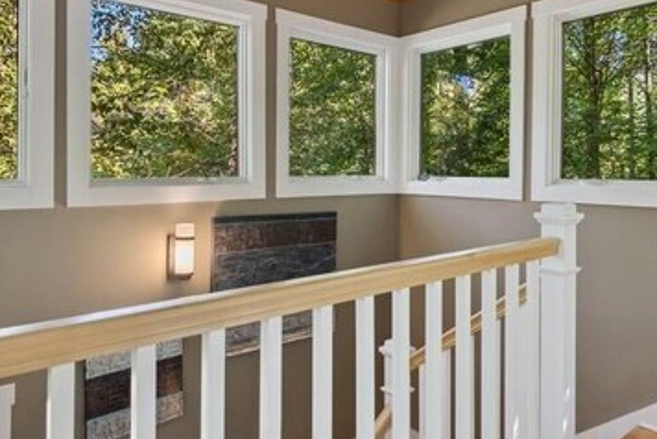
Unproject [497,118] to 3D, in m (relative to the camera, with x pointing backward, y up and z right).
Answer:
(-3.34, 0.63, 1.06)

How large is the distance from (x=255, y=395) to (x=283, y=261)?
813 mm

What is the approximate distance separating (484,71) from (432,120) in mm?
552

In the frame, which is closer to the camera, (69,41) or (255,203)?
(69,41)

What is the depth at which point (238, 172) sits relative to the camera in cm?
331

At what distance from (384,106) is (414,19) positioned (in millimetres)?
650

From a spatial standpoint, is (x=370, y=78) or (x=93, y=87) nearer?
(x=93, y=87)

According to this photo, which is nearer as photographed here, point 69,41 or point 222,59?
point 69,41

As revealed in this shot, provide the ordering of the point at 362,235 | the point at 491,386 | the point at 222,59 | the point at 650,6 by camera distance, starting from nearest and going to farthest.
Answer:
the point at 491,386, the point at 650,6, the point at 222,59, the point at 362,235

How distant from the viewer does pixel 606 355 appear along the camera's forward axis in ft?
9.38

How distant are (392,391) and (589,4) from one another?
242 cm

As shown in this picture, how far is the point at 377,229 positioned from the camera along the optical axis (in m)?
3.92

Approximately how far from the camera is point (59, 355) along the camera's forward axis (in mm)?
868

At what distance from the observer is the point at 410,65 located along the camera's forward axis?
386 centimetres

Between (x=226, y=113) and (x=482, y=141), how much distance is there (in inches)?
62.9

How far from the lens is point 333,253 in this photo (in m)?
3.66

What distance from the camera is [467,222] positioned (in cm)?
353

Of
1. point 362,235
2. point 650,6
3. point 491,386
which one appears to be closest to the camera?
point 491,386

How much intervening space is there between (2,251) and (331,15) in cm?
229

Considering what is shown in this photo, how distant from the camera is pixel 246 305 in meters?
1.04

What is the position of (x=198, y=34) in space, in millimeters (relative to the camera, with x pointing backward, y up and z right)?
(-3094, 1051, -727)

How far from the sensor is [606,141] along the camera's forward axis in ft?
9.24

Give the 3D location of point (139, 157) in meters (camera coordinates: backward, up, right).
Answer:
(-2.96, 0.33, -0.98)
